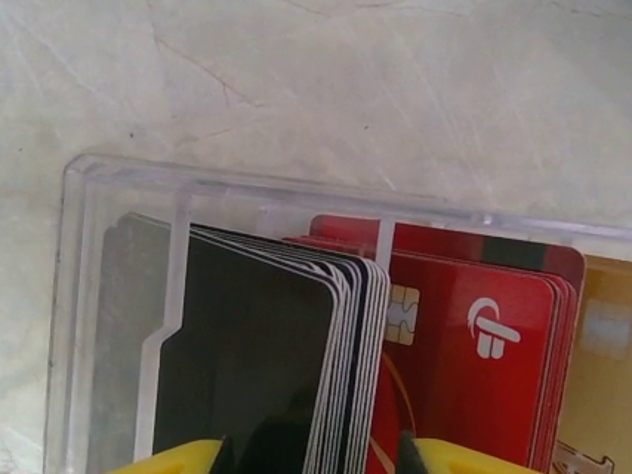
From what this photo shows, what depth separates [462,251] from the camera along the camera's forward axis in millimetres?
114

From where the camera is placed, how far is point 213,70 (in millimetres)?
133

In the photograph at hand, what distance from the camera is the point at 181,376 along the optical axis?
0.118m

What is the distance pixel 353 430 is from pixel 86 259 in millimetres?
72

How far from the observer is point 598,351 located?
0.121m

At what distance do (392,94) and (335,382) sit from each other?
3.44 inches

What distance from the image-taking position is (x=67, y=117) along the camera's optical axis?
12.3cm

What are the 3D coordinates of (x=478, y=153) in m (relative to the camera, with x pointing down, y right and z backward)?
(-0.023, 0.045, -0.162)

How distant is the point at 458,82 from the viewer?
0.516 feet

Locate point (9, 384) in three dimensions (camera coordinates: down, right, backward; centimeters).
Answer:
(3.2, -6.7, -12.4)

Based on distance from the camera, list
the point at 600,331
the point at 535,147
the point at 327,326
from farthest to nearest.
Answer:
the point at 535,147, the point at 600,331, the point at 327,326

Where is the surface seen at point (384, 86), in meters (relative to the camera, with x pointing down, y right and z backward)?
(-0.038, 0.017, -0.149)

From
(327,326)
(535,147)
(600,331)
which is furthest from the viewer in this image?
(535,147)

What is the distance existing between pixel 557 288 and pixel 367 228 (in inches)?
1.47

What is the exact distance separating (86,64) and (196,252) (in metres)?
0.047

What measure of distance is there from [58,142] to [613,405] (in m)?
0.128

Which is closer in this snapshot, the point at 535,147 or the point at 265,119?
the point at 265,119

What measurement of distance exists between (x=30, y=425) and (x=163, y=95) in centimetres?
7.9

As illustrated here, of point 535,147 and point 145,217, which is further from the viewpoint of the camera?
point 535,147

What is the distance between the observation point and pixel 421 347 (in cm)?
11.1

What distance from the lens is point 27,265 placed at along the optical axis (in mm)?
123

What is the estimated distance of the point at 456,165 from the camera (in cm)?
16.0
